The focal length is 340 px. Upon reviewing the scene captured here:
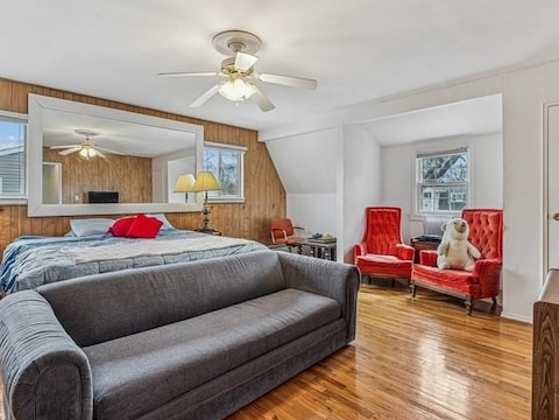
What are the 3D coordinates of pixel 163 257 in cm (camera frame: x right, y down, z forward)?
(-94, 38, 267)

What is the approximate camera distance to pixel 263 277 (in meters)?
2.82

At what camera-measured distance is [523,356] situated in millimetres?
2606

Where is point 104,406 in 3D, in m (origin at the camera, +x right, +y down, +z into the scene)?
(-0.69, 0.77, 1.28)

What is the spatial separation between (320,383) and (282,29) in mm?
2443

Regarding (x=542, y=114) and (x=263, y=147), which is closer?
(x=542, y=114)

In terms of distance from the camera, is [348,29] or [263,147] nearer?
[348,29]

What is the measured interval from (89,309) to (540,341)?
2.33 m

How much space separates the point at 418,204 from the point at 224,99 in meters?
3.25

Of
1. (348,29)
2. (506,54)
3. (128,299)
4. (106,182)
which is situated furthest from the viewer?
(106,182)

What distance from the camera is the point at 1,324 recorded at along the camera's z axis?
1432mm

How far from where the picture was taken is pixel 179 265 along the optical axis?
2388 millimetres

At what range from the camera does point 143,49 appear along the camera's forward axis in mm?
2737

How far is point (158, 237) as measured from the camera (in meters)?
3.70

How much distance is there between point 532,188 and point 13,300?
4129mm

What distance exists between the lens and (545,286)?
77.3 inches

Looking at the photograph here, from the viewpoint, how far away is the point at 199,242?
3264 mm

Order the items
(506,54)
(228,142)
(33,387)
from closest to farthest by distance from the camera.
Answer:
1. (33,387)
2. (506,54)
3. (228,142)

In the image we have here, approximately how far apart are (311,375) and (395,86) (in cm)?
309

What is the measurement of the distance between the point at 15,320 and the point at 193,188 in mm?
3410

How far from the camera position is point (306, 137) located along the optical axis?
5.36 m

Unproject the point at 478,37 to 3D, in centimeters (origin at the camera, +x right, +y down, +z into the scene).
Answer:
(151, -131, 270)

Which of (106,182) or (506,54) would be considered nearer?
(506,54)
